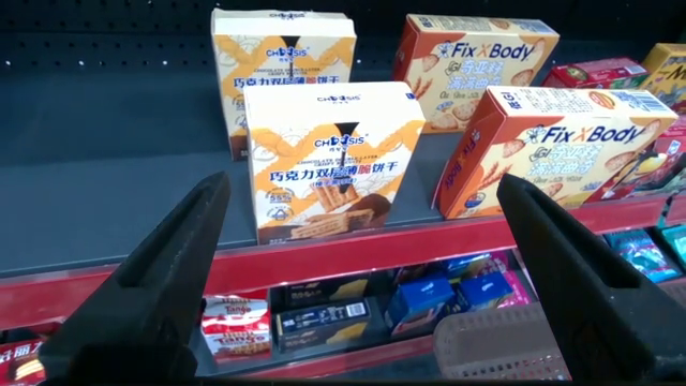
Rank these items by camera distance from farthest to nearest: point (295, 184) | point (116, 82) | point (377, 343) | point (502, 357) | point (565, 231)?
1. point (377, 343)
2. point (116, 82)
3. point (502, 357)
4. point (295, 184)
5. point (565, 231)

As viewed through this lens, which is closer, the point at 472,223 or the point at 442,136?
the point at 472,223

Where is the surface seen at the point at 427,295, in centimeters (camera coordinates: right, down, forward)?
(15.2, 18.4, 62.1)

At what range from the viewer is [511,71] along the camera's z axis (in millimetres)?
409

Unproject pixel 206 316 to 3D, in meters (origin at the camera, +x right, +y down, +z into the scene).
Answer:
(-0.209, 0.192, 0.536)

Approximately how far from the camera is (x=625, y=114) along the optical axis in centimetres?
29.0

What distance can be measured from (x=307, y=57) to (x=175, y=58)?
250mm

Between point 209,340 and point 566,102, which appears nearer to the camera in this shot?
point 566,102

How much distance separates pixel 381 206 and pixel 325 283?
0.393m

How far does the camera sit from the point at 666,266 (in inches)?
31.71

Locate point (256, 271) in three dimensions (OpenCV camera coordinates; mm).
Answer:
(-77, 72, 317)

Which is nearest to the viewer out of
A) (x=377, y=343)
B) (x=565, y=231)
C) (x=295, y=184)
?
(x=565, y=231)

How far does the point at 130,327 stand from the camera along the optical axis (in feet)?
0.209

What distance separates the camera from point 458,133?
1.530ft

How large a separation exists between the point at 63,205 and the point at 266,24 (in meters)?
0.247

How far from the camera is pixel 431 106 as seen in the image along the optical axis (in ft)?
1.382

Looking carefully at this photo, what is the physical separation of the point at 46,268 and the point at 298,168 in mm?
226

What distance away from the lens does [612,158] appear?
329 millimetres

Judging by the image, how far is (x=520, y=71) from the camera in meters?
0.411

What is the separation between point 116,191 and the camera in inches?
13.19

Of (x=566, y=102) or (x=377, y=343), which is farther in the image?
(x=377, y=343)

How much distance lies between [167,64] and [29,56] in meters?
0.150

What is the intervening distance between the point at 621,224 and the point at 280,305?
1.792 feet
